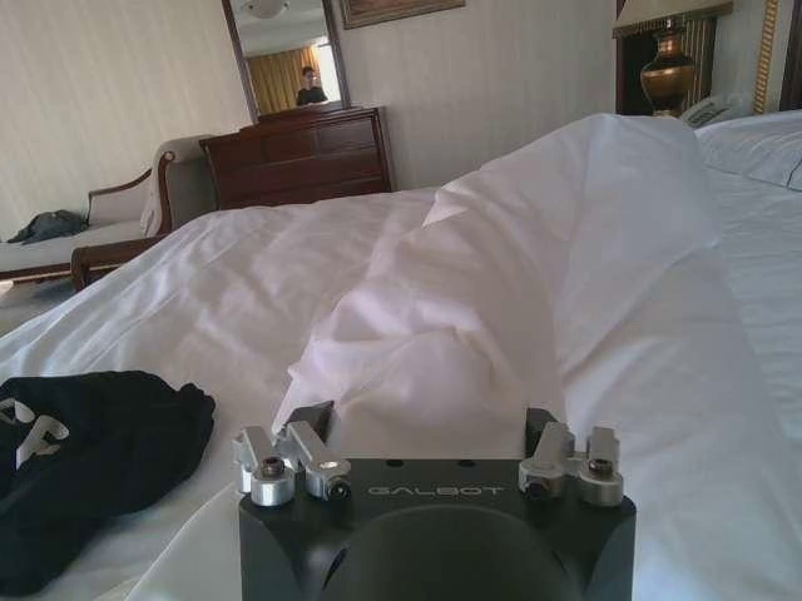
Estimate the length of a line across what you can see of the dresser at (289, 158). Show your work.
Actual size ≈ 114.2 cm
Edge pixels: (211, 170), (383, 144)
Apparent size = √((383 - 211)² + (170 - 144)²) = 174 px
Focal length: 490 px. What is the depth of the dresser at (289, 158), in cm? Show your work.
Depth = focal length × actual size / apparent size = 490 × 114.2 / 174 = 321.6 cm
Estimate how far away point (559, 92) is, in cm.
332.1
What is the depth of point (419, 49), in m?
3.280
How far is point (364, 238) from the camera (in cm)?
113.7
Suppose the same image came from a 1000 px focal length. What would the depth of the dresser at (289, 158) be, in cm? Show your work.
Depth = focal length × actual size / apparent size = 1000 × 114.2 / 174 = 656.3 cm
